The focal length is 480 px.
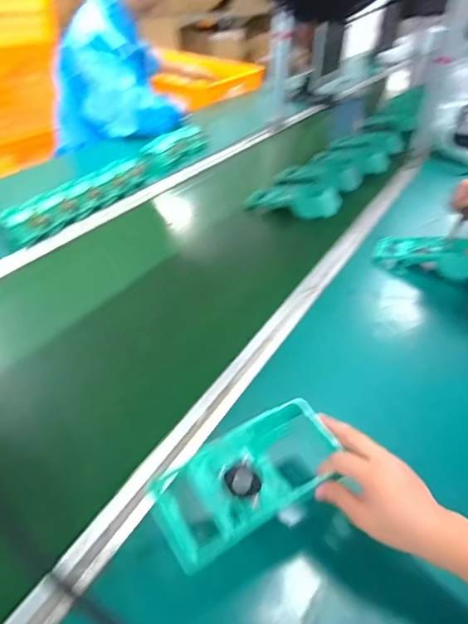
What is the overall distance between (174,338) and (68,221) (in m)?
0.341

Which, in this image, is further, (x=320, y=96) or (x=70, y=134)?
(x=320, y=96)

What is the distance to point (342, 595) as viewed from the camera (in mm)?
419

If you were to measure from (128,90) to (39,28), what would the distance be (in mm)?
1185

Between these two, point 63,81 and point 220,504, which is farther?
point 63,81

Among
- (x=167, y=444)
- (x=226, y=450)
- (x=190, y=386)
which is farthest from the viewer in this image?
(x=190, y=386)

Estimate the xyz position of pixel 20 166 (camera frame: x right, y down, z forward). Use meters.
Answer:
(-1.011, -0.689, 2.280)

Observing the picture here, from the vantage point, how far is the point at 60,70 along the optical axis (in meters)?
1.318

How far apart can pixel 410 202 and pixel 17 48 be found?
1887mm

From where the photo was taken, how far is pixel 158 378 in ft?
2.341

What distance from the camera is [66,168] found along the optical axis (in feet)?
4.271

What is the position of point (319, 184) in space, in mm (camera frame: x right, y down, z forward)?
(180, -267, 1012)

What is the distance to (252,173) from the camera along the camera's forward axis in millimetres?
1656

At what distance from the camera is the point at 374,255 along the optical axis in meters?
0.877

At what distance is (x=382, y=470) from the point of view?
413 mm

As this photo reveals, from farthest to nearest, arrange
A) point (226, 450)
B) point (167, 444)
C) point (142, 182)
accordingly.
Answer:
1. point (142, 182)
2. point (167, 444)
3. point (226, 450)

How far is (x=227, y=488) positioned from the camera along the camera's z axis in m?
0.427

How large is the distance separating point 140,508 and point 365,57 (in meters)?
2.531

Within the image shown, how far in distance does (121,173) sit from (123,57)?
0.456 metres

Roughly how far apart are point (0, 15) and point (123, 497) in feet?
7.123

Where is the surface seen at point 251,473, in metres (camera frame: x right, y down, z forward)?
(0.016, 0.147, 0.439)

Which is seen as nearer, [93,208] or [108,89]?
[93,208]

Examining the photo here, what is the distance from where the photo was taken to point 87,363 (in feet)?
2.195
